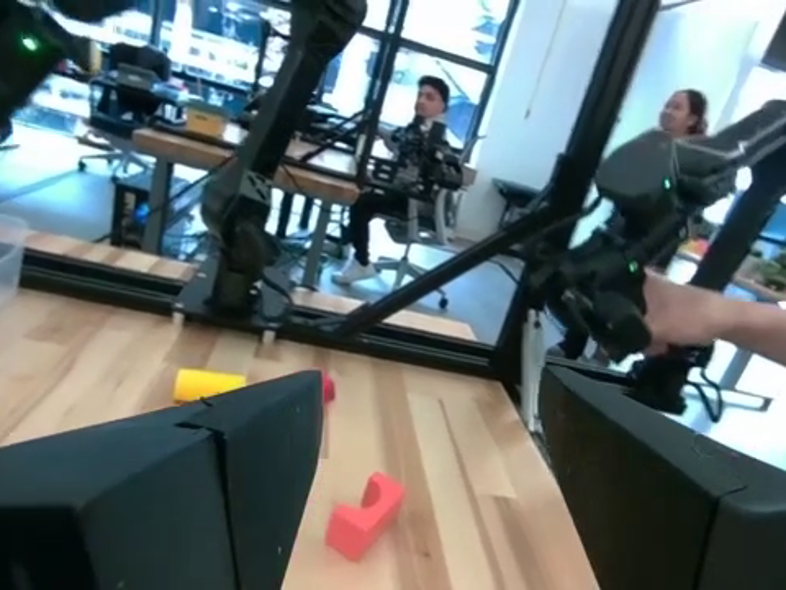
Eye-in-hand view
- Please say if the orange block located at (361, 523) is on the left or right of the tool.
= left
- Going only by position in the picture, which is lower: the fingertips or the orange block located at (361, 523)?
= the orange block located at (361, 523)
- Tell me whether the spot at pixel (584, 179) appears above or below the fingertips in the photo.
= above
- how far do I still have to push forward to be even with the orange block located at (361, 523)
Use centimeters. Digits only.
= 19.7
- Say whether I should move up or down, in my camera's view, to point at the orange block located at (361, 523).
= down
